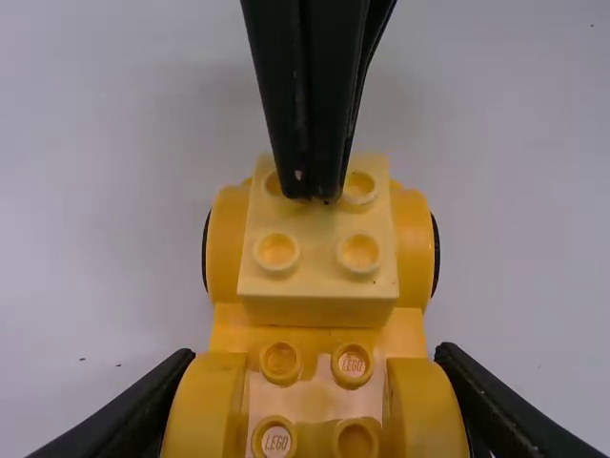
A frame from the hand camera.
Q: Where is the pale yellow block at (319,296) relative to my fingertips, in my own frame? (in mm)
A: Move the gripper 1 mm to the right, 29 mm up and 9 mm back.
